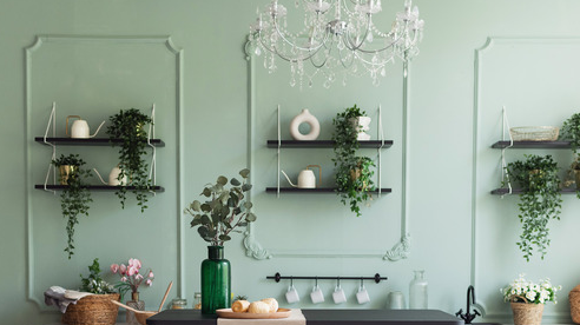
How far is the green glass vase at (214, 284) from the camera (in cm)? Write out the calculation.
Edges: (213, 245), (214, 314)
Real size ≈ 29.7 cm
Size in pixels = √((214 - 213)² + (314 - 245)²) = 69 px
Focal length ≈ 690 px
Depth = focal length · real size / size in pixels = 690 · 29.7 / 69 = 297.0 cm
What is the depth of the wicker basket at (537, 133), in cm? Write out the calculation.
Edges: (509, 133), (559, 133)
Real size ≈ 31.3 cm
Size in pixels = 559 - 509 = 50 px
Depth = focal length · real size / size in pixels = 690 · 31.3 / 50 = 431.9 cm
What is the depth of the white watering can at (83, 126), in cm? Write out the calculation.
Edges: (65, 119), (104, 125)
Real size ≈ 24.5 cm
Size in pixels = √((104 - 65)² + (125 - 119)²) = 39 px
Depth = focal length · real size / size in pixels = 690 · 24.5 / 39 = 433.5 cm
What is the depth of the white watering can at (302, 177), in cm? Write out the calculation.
Edges: (280, 174), (320, 168)
Real size ≈ 25.7 cm
Size in pixels = √((320 - 280)² + (174 - 168)²) = 40 px
Depth = focal length · real size / size in pixels = 690 · 25.7 / 40 = 443.3 cm
